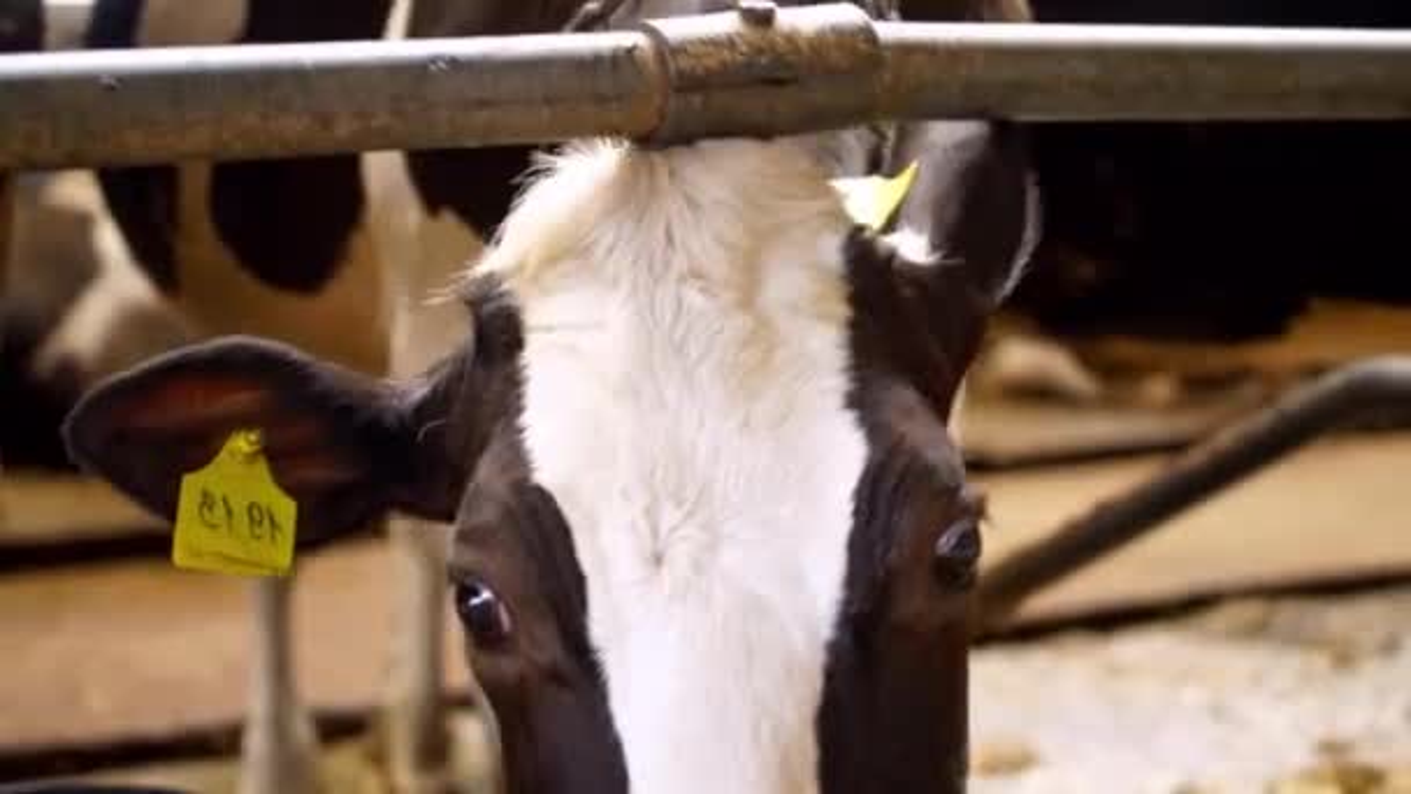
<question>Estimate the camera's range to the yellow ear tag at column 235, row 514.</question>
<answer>170.5 cm</answer>
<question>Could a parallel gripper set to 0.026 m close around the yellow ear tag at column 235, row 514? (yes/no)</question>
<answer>No</answer>
